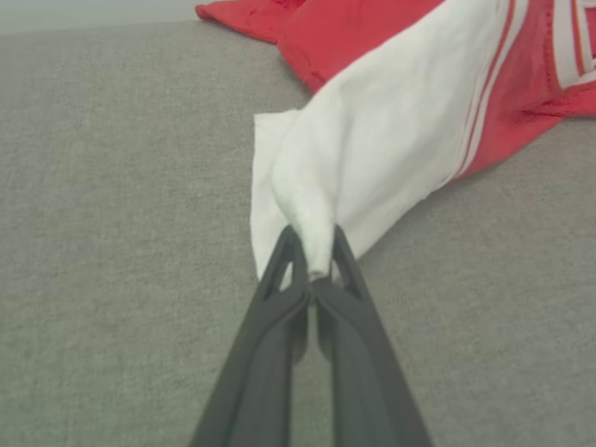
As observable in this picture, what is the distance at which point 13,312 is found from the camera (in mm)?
177

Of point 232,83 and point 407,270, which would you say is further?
point 232,83

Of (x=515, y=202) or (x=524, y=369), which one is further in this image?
(x=515, y=202)

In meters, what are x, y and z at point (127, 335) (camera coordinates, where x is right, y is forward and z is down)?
(-0.067, 0.172, 0.044)

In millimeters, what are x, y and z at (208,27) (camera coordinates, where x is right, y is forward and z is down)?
(-71, 331, -156)

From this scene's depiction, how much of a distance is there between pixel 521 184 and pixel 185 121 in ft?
0.634

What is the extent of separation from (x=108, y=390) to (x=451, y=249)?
0.155 metres

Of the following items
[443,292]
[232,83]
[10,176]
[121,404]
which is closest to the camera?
[121,404]

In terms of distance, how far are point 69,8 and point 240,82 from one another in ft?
1.159

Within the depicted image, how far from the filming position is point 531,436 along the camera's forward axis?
0.500ft

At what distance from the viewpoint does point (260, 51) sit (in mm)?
303

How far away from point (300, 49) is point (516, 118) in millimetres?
143

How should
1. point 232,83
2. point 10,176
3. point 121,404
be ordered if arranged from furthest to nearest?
point 232,83 > point 10,176 > point 121,404

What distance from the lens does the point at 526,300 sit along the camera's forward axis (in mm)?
182

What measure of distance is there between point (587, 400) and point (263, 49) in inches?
11.11

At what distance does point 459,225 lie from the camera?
20.5 cm

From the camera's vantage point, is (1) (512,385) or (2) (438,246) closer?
(1) (512,385)

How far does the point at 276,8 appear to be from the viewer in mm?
328

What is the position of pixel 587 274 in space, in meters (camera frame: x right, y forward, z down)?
(0.137, 0.191, 0.024)

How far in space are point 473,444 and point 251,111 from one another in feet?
0.668

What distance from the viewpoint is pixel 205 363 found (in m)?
0.166

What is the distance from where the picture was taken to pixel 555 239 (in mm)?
202

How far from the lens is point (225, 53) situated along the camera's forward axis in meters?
0.301
